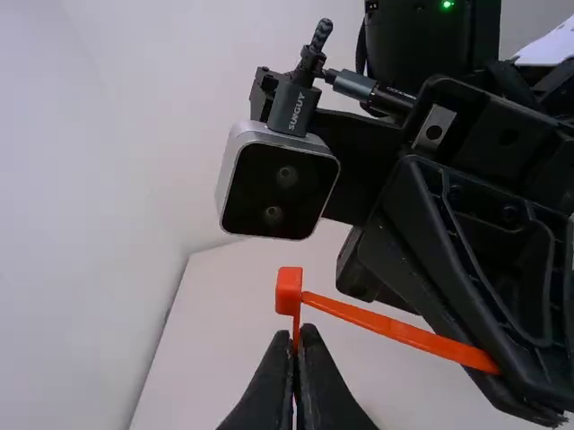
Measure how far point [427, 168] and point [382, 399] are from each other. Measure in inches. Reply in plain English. From point [427, 168] to point [382, 399] it is 18.0 inches.
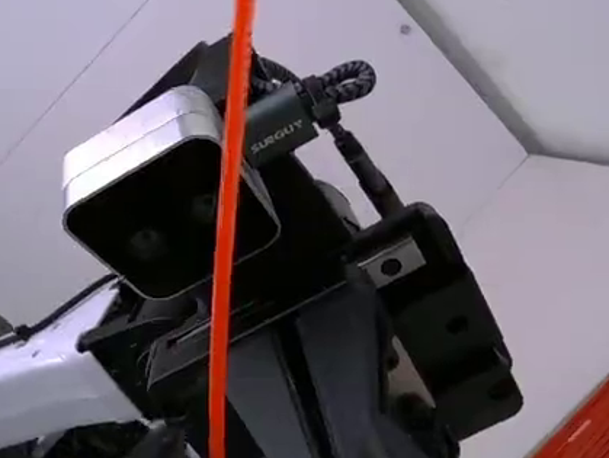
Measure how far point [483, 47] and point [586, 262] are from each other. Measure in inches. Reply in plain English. From point [483, 47] to point [586, 262] it is 14.3 inches.
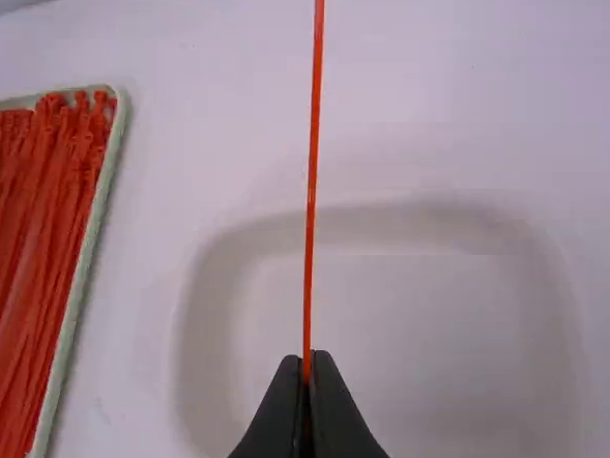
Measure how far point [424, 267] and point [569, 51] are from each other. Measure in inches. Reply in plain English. From point [424, 267] to point [569, 51] it is 6.3 inches.
